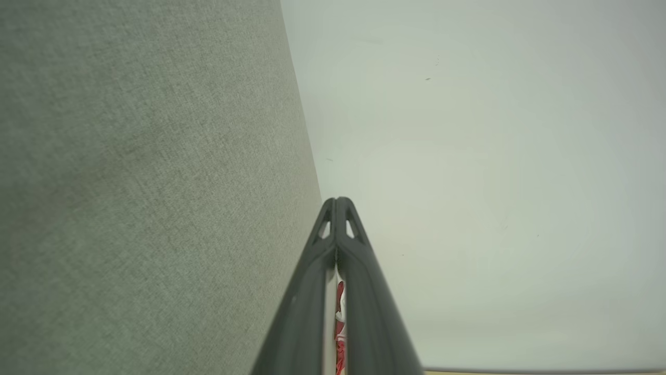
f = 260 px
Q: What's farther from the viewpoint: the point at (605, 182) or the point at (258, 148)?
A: the point at (605, 182)
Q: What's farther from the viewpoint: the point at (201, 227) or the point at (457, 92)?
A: the point at (457, 92)
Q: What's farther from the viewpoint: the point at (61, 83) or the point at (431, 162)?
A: the point at (431, 162)
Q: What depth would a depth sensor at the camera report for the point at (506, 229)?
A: 59.5 cm
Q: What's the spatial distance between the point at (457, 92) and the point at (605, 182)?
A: 37.1 cm
